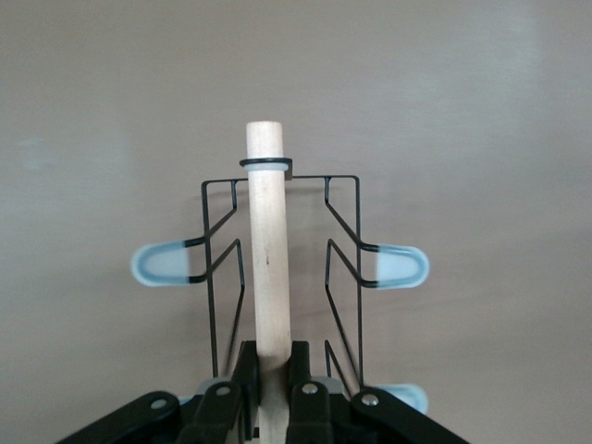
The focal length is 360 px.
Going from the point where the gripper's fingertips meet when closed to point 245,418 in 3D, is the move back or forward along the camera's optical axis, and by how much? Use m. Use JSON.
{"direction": "back", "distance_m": 0.038}

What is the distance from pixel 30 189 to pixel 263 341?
1.151 feet

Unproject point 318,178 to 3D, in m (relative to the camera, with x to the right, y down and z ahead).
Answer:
(0.020, -0.049, 0.366)

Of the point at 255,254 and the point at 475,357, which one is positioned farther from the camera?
the point at 475,357

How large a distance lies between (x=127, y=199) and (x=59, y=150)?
83 millimetres

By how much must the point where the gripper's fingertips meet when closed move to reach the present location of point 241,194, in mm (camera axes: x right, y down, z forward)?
(-48, -94, 203)

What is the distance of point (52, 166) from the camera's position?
36.1 centimetres

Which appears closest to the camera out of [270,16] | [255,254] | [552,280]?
[255,254]

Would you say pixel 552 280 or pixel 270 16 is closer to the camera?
pixel 270 16

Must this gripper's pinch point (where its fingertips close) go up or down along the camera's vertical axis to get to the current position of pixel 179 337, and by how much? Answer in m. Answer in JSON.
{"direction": "down", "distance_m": 0.057}

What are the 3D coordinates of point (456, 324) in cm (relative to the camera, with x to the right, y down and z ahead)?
(16.9, 10.6, 38.3)

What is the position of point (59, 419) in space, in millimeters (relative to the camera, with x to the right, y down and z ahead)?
(-264, 213, 392)

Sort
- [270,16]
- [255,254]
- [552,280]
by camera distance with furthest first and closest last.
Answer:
[552,280], [270,16], [255,254]

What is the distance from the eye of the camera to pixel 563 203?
37.0cm

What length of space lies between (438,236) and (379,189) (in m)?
0.080

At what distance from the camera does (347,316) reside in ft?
1.253

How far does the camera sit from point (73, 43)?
349 mm

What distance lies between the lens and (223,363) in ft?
1.270

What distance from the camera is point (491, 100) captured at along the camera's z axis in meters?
0.358

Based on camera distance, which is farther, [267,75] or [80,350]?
[80,350]

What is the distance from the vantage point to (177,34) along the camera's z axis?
0.349m

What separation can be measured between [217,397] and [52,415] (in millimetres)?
401

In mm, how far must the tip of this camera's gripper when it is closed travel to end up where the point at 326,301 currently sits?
220

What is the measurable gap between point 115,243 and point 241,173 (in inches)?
5.97

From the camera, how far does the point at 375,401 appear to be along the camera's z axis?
10.8 cm

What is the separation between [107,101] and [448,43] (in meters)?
0.343

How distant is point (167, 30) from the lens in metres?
0.348
